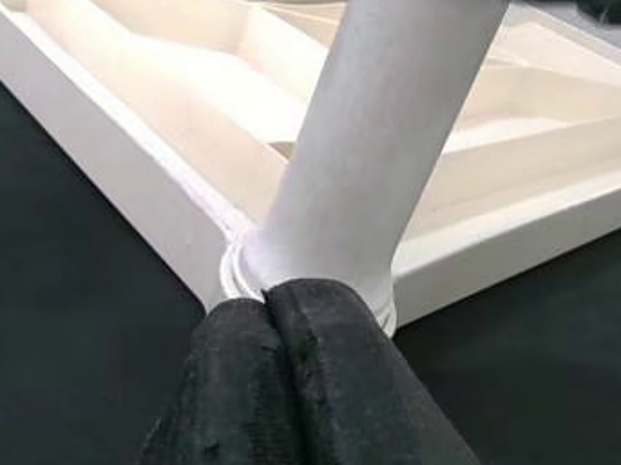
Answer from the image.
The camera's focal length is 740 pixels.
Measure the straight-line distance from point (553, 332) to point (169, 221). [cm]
about 16.7 cm
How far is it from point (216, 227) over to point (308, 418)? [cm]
about 16.6 cm
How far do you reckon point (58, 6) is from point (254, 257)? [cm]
about 21.6 cm
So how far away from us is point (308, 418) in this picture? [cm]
about 6.6 cm
